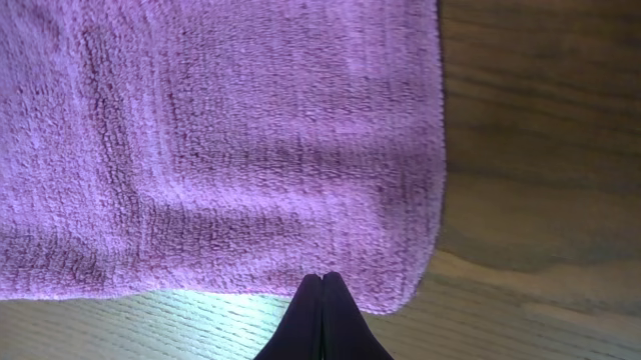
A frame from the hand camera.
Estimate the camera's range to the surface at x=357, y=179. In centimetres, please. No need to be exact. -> 13
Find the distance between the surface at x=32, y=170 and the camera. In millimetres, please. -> 156
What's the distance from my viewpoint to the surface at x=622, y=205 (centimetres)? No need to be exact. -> 12
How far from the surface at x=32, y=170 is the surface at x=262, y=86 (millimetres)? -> 123
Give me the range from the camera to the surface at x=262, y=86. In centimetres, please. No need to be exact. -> 13
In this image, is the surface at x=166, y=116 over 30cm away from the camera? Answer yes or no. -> No.
